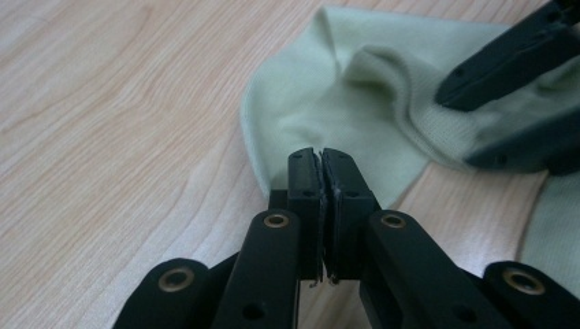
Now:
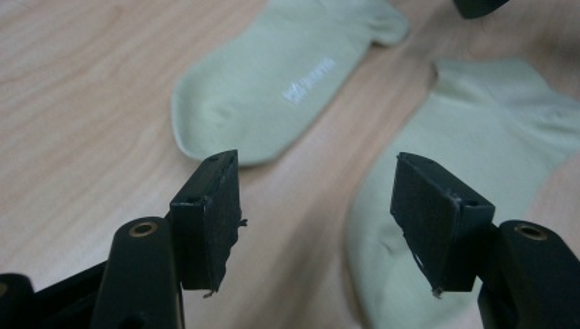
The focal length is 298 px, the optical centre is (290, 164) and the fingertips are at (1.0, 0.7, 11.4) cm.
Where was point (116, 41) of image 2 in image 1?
[148, 50]
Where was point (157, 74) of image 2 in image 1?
[202, 88]
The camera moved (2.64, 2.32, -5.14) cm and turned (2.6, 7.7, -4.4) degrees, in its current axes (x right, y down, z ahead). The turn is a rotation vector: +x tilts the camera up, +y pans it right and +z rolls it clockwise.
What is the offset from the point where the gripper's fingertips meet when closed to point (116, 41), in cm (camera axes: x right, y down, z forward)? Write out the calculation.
Match in image 1: (148, 50)
Lens distortion: small
With the camera's turn undone = (148, 50) rotated by (-2.6, -7.7, 4.4) degrees = (108, 45)
Disparity in x = 108 - 116 = -8 px, too small to triangulate
Depth by eye ≈ 19.9 cm
Right of the camera = (x - centre x) × depth / focal length = (116 - 290) × 19.9 / 298 = -11.6 cm
Down from the camera = (y - centre y) × depth / focal length = (41 - 164) × 19.9 / 298 = -8.2 cm
Offset = (right, down, depth) - fingertips = (-11.6, -8.2, 19.9) - (1.0, 0.7, 11.4) = (-12.6, -8.9, 8.5) cm
Would closing now pinch that exact spot? no
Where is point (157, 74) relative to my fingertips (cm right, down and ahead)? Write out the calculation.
Match in image 1: (202, 88)
Lens distortion: small
With the camera's turn undone = (202, 88) rotated by (-2.6, -7.7, 4.4) degrees = (164, 91)
Disparity in y = 91 - 74 = 17 px
Pixels from centre = 91 - 164 = -73 px
Depth = (focal length × move down - pixels from centre × move ahead) / disparity = (298 × 2.32 - (-73) × (-5.14)) / 17 = (691.36 - 375.22) / 17 = 316.14 / 17 = 18.6 cm
Right of the camera = (x - centre x) × depth / focal length = (157 - 290) × 18.6 / 298 = -8.3 cm
Down from the camera = (y - centre y) × depth / focal length = (74 - 164) × 18.6 / 298 = -5.6 cm
Offset = (right, down, depth) - fingertips = (-8.3, -5.6, 18.6) - (1.0, 0.7, 11.4) = (-9.3, -6.3, 7.2) cm
Would closing now pinch that exact spot? no
